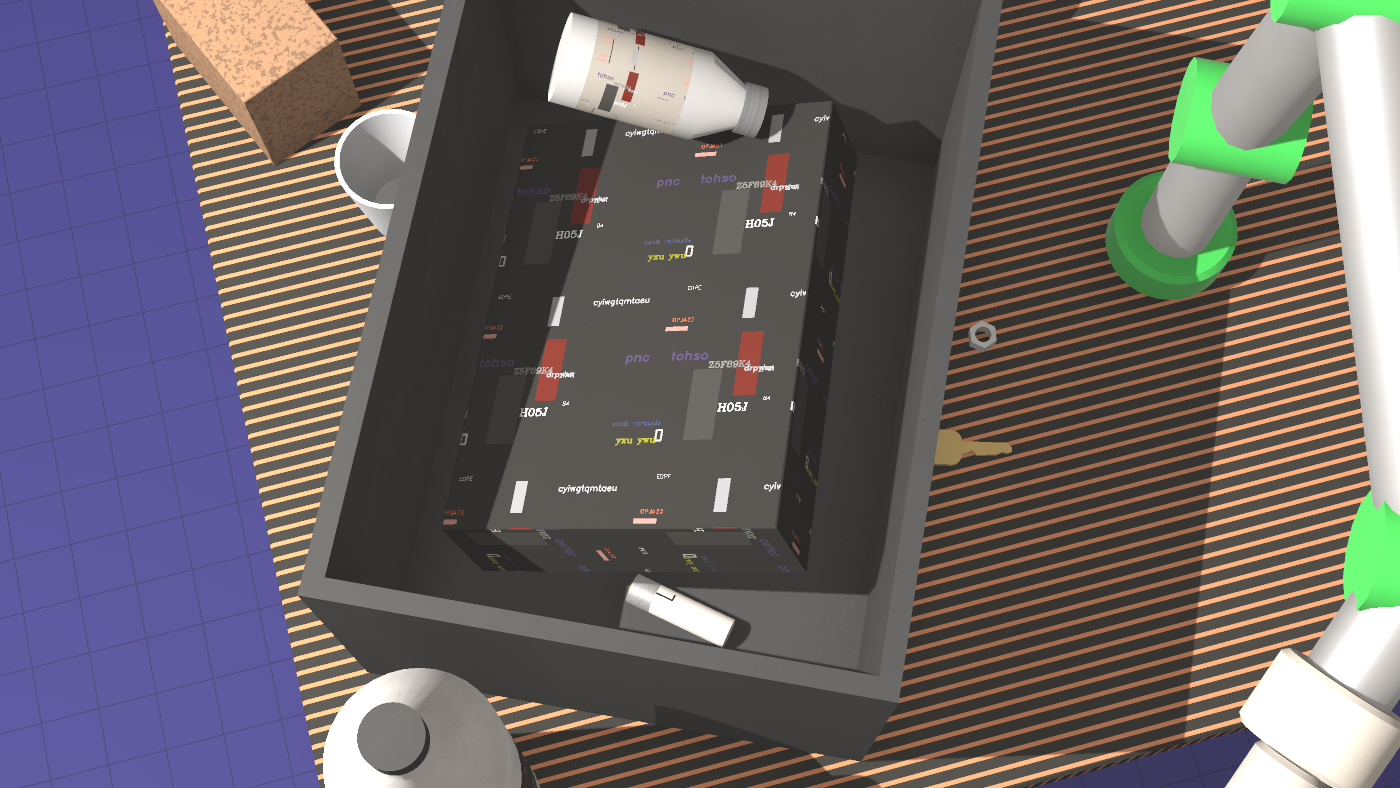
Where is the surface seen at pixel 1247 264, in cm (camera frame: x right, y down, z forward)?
(35.2, -8.3, 125.8)

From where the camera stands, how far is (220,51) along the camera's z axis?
119.9cm

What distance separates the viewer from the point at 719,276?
110.7 cm

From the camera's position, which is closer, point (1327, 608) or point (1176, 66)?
point (1327, 608)

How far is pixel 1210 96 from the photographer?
1.06 m

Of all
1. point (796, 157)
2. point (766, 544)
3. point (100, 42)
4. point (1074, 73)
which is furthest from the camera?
point (100, 42)

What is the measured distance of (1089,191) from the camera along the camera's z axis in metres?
1.27

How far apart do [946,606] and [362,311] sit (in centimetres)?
41.2

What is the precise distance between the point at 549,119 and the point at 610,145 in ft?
0.39

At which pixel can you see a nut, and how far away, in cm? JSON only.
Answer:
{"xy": [985, 329], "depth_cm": 123.9}

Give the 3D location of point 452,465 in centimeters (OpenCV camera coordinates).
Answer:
(-15.3, 4.4, 121.2)

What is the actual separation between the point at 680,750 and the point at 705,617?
0.263 ft

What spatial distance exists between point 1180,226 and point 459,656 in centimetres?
50.1

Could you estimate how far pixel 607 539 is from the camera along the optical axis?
1.06m

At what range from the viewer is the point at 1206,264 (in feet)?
4.00

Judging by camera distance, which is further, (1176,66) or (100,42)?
(100,42)

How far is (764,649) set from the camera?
1.18 metres

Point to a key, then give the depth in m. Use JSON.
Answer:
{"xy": [958, 448], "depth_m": 1.216}

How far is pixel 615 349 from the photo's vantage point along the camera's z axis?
110.6 cm
